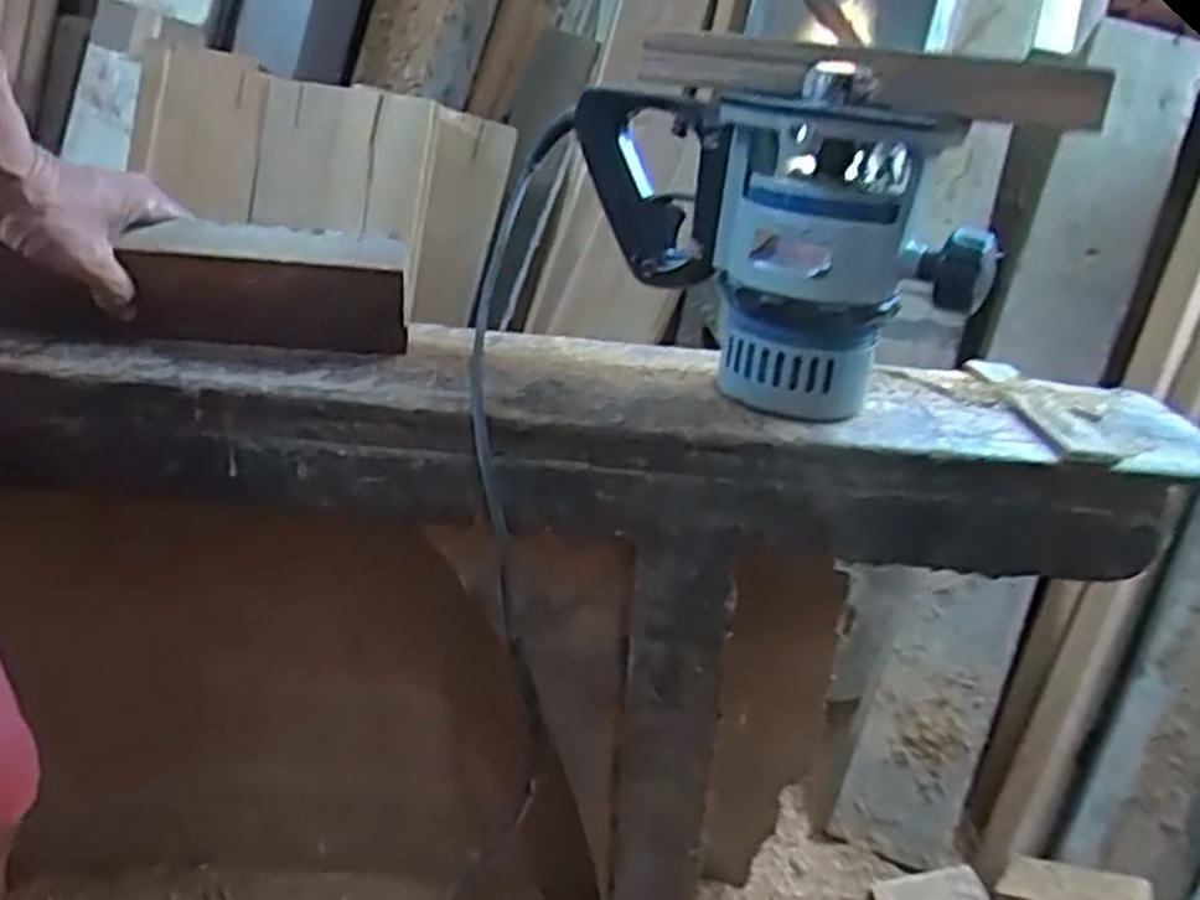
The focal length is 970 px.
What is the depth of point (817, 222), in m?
0.585
